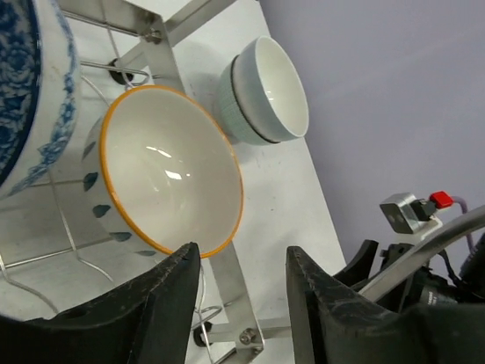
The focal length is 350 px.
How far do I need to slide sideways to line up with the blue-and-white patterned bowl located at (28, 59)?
left: 7.2cm

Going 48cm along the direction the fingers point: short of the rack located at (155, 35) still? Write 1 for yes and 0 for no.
0

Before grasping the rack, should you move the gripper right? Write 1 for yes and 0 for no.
0

